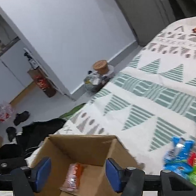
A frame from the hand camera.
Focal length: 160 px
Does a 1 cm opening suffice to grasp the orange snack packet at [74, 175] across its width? No.
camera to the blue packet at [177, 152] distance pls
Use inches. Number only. 8.4
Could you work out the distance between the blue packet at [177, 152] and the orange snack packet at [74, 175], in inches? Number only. 7.6
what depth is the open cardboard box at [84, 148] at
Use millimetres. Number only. 280
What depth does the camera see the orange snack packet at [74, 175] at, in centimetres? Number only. 30.6
